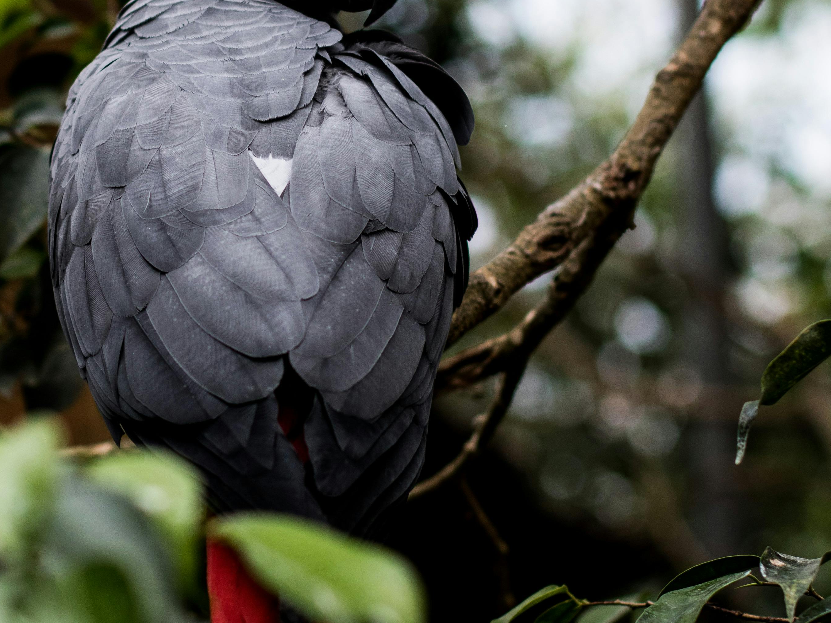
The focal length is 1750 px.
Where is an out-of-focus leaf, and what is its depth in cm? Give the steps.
Position in the image: (330, 576)
Opposite edges: (216, 519), (422, 622)
Apparent span = √((422 − 216)² + (622 − 519)²) = 230 px
Actual span ≈ 6.0 cm
Distance from the camera = focal length × actual span ÷ apparent span = 1750 × 6.0 ÷ 230 = 45.7 cm
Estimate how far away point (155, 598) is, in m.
0.45
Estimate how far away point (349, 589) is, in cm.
45.2
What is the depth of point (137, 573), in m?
0.45
